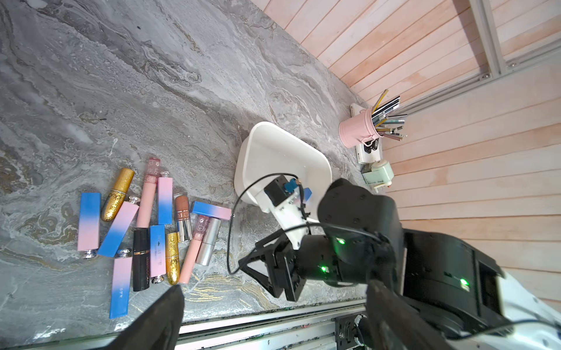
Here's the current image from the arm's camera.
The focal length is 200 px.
Input: Distance of the surface at (257,24) from the lens?
1. 521 mm
2. 241 mm
Output: 1
Input: how far away is the surface at (55,185) from the surface at (394,76)
1. 1447 mm
2. 954 mm
Output: 2
Input: What depth would a depth sensor at the camera report for the surface at (454,202)?
1. 692 mm
2. 1119 mm
Output: 1
Input: how about the surface at (394,76), is it farther than 1000 mm from the camera
1. Yes
2. No
Output: 2
Input: what depth is the surface at (256,106) at
1. 741 mm
2. 468 mm
3. 296 mm
4. 1173 mm
Output: 2
Input: Are the camera and the surface at (162,32) separated by more than 200 mm?
1. Yes
2. No
Output: 1
